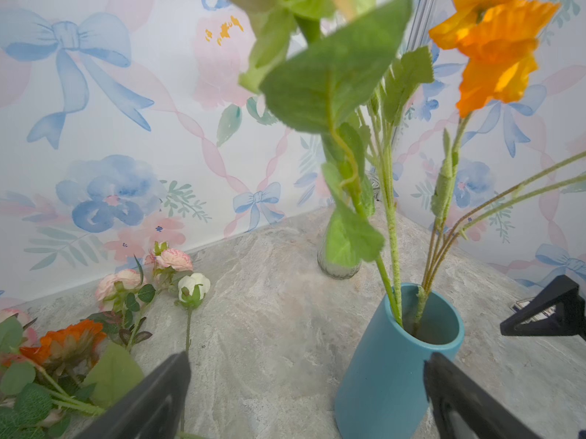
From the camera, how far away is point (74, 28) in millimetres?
359

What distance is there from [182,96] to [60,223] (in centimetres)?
29.2

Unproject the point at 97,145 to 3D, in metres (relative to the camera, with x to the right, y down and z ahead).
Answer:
(-0.321, -0.114, 0.427)

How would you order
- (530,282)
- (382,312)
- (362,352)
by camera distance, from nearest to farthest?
1. (382,312)
2. (362,352)
3. (530,282)

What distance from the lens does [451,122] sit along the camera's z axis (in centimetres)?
70.4

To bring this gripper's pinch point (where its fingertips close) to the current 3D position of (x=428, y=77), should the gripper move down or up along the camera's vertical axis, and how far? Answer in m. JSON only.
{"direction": "up", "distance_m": 0.148}

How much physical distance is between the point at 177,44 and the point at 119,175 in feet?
0.773

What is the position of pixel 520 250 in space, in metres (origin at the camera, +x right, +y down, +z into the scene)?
(0.623, 0.078, 0.631)

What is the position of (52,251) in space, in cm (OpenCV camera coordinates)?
(-41.9, 5.2, 45.3)

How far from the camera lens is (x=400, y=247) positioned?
66.4 cm

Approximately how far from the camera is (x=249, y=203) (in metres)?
0.657

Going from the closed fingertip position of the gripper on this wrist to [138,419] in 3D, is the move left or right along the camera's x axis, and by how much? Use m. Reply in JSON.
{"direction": "left", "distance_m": 0.046}

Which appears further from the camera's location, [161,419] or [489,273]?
[489,273]

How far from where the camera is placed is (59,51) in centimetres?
36.0

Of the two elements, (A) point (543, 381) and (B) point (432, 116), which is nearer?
(A) point (543, 381)

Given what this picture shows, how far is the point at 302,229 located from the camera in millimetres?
692

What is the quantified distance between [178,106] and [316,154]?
377 mm

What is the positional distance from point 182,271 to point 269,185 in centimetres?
29.9

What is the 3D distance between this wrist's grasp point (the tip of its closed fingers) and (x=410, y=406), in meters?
0.208

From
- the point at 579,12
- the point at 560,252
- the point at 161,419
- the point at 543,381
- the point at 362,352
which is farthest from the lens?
the point at 560,252

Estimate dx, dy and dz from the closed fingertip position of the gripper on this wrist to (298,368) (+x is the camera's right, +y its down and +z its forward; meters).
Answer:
(0.005, 0.169, 0.293)

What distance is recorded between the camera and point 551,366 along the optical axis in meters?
0.415

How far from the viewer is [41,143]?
388 mm

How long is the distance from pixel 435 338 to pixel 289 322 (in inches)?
10.65

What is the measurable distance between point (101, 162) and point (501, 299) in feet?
2.817

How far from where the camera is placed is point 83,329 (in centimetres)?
35.0

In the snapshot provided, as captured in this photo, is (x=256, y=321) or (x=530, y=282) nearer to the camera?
(x=256, y=321)
